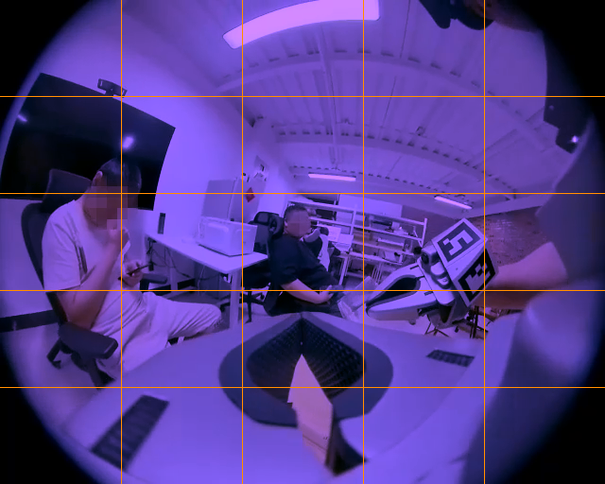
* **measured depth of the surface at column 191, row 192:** 1.80 meters.
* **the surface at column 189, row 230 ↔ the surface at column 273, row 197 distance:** 2.84 meters.
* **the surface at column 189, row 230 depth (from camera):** 1.87 meters.
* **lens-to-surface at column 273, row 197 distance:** 4.34 meters.
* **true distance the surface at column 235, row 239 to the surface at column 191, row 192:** 1.43 meters.
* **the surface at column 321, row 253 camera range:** 3.26 meters.
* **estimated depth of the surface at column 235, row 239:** 1.24 meters.
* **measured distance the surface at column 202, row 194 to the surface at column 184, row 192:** 0.35 meters.
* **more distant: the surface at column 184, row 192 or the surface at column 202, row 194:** The surface at column 202, row 194.
